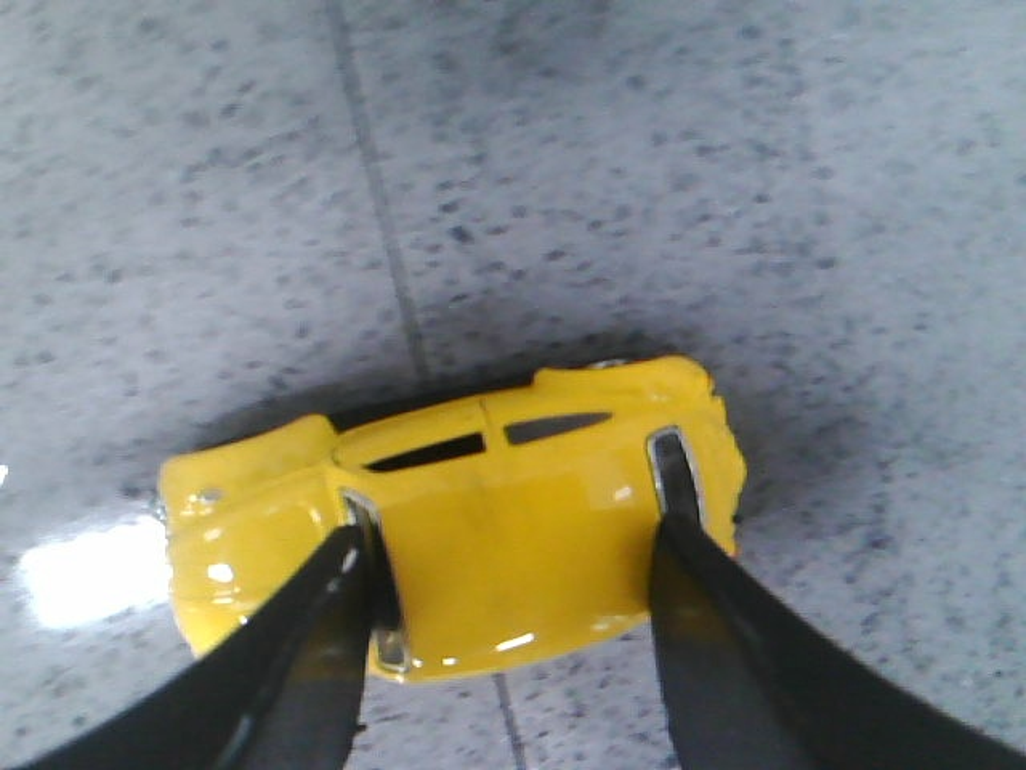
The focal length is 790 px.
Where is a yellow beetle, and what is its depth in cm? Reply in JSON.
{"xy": [510, 504], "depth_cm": 11.1}
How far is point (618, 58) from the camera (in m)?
0.152
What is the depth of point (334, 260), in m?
0.148
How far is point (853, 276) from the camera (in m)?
0.164
